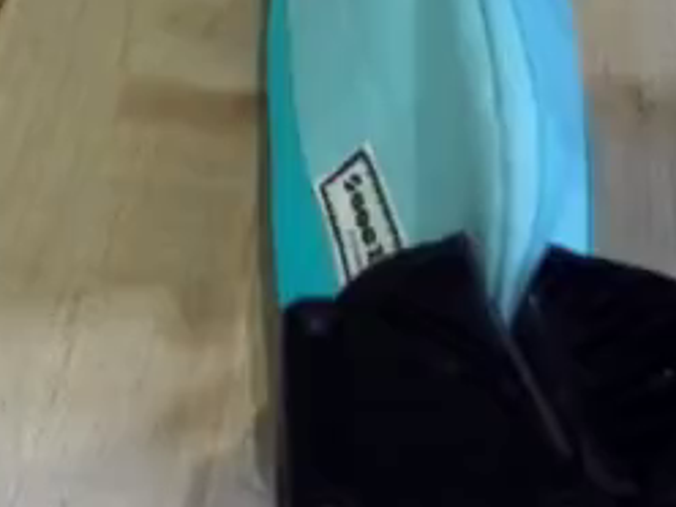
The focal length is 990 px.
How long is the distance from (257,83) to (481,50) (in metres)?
0.121

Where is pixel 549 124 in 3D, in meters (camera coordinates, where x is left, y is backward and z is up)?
(-0.040, -0.191, 0.025)

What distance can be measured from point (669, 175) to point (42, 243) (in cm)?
19.5

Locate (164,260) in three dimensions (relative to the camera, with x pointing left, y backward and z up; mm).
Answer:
(48, -271, -2)

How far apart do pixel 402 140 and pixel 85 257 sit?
0.102m

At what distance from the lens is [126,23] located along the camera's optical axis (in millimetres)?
307

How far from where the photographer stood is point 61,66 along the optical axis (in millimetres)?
294

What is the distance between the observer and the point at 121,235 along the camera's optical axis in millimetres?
272

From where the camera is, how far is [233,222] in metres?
0.281

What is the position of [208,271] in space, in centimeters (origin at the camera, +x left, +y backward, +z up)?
(3.6, -27.2, -0.5)

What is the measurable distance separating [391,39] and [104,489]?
126 mm

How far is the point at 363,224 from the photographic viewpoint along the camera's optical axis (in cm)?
21.5

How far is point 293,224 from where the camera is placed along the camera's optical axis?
0.758 feet

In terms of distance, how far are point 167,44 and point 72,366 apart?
11.0 centimetres

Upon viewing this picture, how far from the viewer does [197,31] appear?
1.022 feet

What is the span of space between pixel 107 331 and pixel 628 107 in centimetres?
18.6

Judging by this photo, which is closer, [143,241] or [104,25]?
[143,241]

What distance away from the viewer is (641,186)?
0.319 m

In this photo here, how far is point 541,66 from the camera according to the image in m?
0.195
